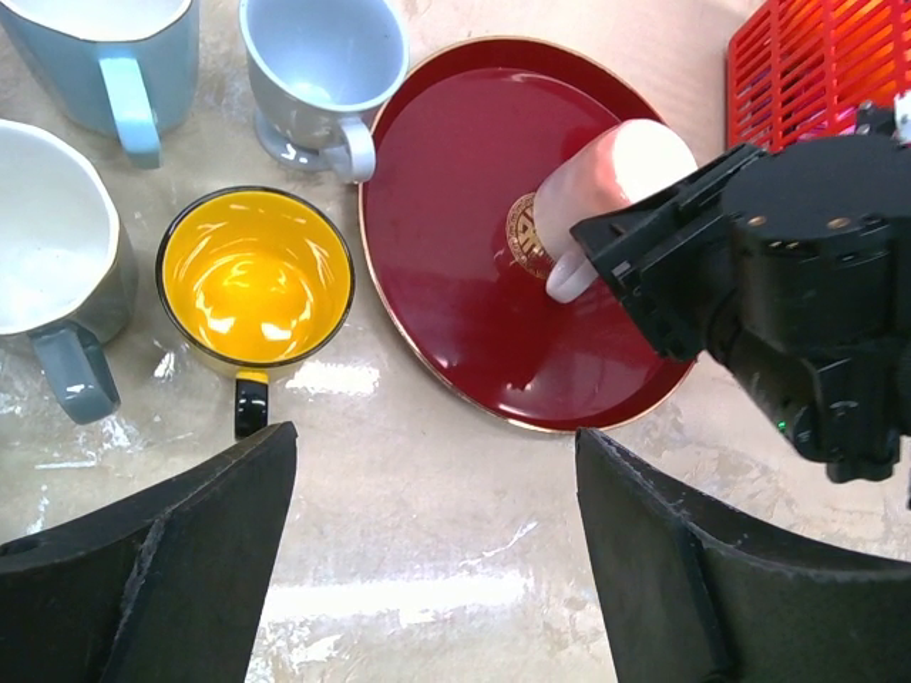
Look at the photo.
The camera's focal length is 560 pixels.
Test item: indicate whether the pale mug at (67, 263) is located left or right of the gripper. Answer in JSON. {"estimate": "left"}
how far sideways is the yellow mug at (254, 271) from the tool tip
I need it in inches. Answer in JSON. Count right as positive. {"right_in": -4.2}
How big is the gap between the gripper tips and the plate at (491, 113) (inches)? Answer in JSON. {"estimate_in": 13.6}
how far sideways is the light blue mug at (116, 60) from the tool tip
I need it in inches. Answer in JSON. Use signs: + is right. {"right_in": -5.5}
